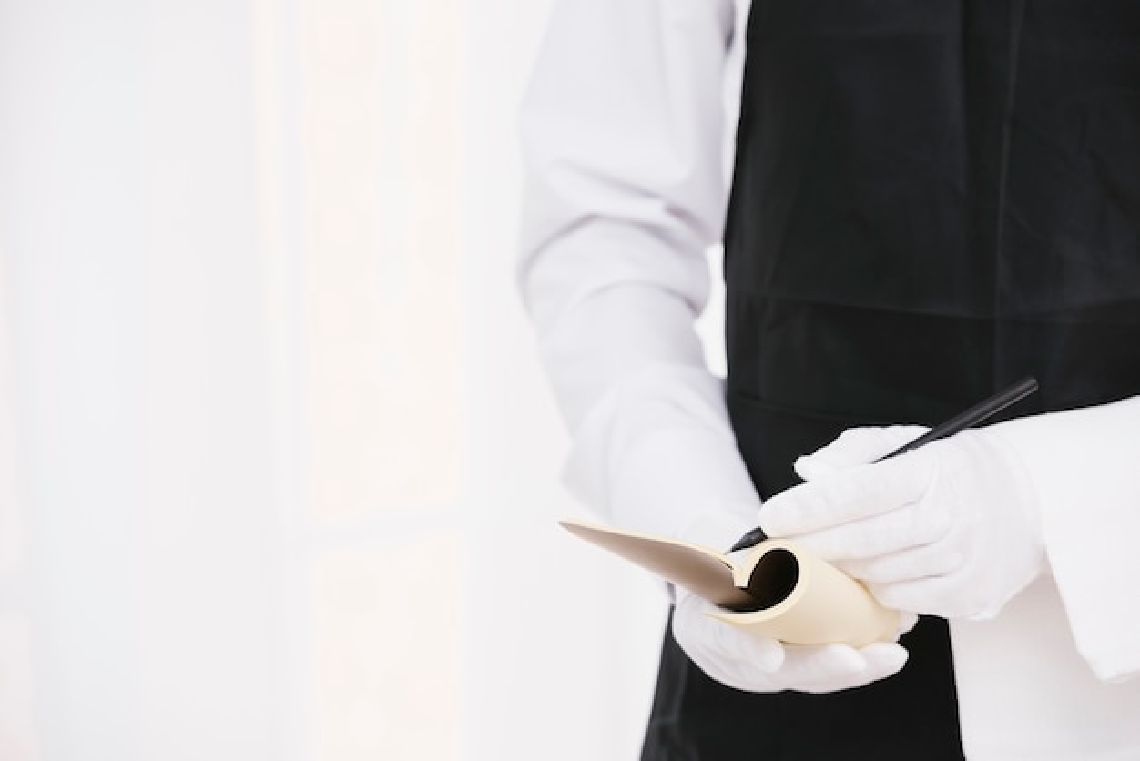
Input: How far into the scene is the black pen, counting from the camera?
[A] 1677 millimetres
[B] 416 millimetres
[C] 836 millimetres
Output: [C]
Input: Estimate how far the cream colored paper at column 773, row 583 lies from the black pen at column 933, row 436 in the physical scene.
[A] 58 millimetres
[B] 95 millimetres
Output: [B]
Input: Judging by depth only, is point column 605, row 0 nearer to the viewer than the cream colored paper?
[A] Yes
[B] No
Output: [B]
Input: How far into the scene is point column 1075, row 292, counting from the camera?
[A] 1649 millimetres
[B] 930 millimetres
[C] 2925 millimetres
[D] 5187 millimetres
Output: [B]
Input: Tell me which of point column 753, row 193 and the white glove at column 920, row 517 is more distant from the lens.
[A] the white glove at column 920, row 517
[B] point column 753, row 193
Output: [B]
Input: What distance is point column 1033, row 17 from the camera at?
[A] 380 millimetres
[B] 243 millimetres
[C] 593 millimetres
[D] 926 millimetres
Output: [D]
